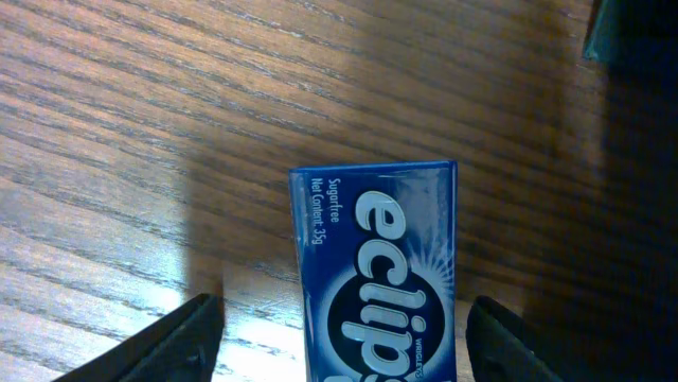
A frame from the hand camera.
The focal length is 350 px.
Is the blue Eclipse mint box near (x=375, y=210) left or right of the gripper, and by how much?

Maybe 0.3 inches right.

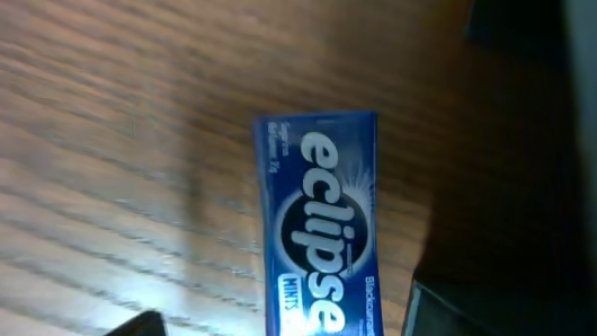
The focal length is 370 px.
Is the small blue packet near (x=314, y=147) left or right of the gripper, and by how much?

Maybe 0.2 inches right.

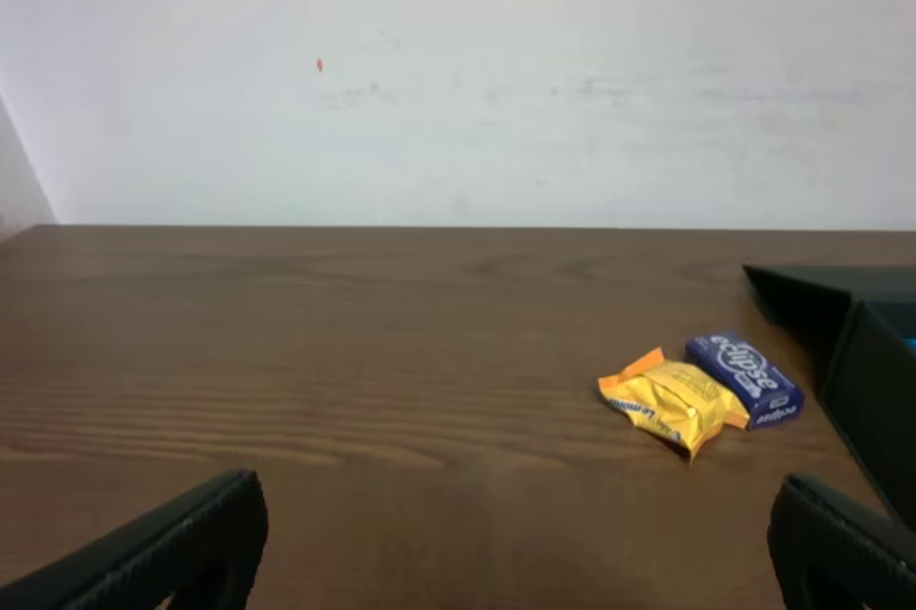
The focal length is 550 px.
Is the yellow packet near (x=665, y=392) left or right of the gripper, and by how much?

Maybe 3.7 inches right.

